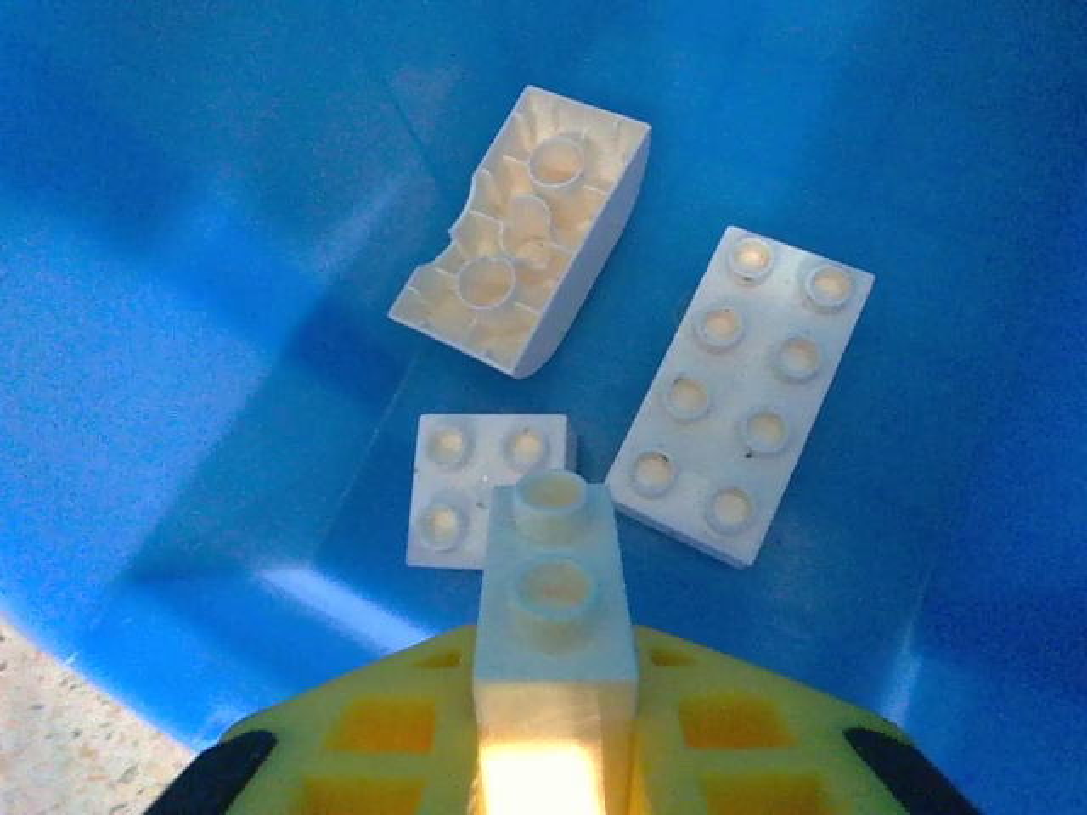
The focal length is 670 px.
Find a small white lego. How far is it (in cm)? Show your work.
Pixel: (556, 663)
Edges: (476, 641), (632, 641)
Apparent span = 632 - 476 = 156 px
Real span ≈ 1.5 cm
Depth = focal length × real span / apparent span = 670 × 1.5 / 156 = 6.4 cm
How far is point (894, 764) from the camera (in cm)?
5.7
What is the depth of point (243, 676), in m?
0.099
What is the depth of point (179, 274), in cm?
10.4
